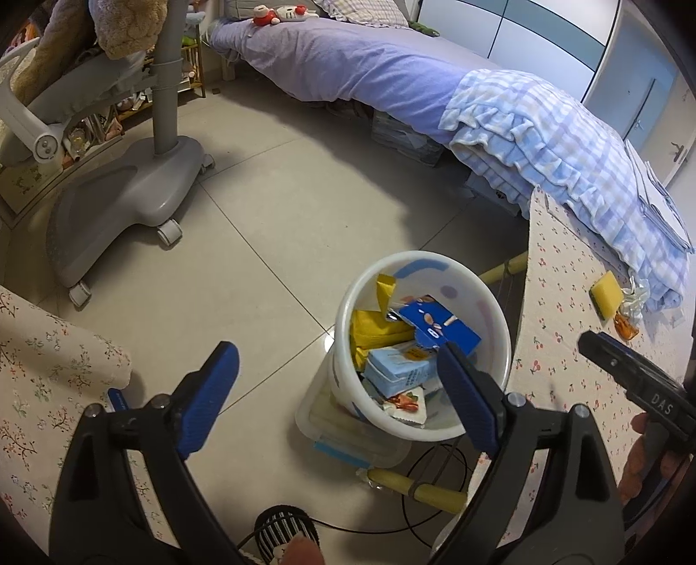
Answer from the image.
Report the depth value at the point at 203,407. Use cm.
Around 7.2 centimeters
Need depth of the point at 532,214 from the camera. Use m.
Around 0.345 meters
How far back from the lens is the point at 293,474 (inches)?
Around 15.0 inches
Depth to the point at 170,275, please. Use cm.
Around 54.5 centimeters
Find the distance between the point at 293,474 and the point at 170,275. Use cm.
Around 50.6 centimeters
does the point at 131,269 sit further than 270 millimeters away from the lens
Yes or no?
Yes
